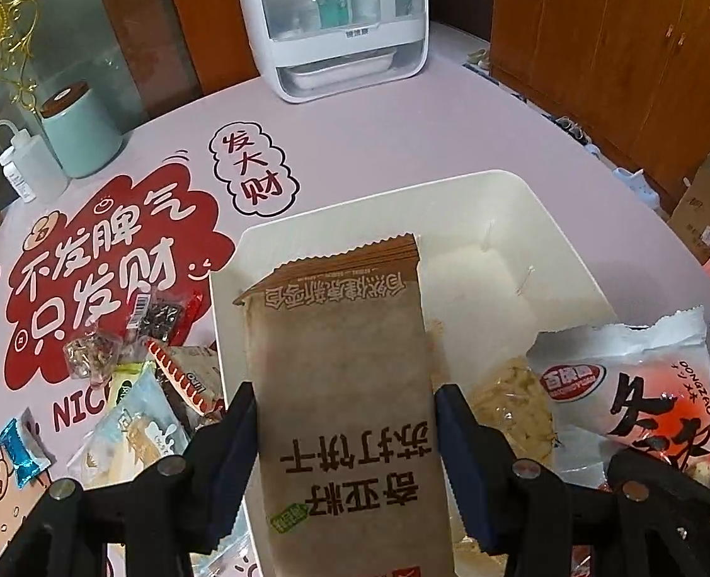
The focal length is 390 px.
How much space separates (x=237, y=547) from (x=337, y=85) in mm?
573

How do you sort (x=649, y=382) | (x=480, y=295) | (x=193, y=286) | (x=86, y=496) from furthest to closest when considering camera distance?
(x=193, y=286) → (x=480, y=295) → (x=649, y=382) → (x=86, y=496)

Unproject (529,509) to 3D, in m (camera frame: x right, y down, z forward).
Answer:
(0.035, 0.044, 0.063)

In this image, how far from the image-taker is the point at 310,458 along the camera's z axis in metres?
0.105

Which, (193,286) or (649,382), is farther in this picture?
(193,286)

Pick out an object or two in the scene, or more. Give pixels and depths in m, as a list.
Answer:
- brown cracker pack [347,404]: 0.109 m

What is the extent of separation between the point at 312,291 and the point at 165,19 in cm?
64.5

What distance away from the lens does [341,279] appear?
122mm

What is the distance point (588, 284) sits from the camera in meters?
0.229

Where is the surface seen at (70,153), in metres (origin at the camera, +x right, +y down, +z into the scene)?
(-0.429, -0.208, 0.445)

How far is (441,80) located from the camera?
0.545 metres

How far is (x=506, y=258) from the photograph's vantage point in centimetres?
32.8

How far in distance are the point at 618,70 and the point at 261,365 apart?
1901 millimetres

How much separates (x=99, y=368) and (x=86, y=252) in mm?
193

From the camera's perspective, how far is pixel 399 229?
1.006ft

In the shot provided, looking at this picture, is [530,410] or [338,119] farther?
[338,119]

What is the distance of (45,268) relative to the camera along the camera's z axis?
1.274ft

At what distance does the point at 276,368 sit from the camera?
0.365 ft
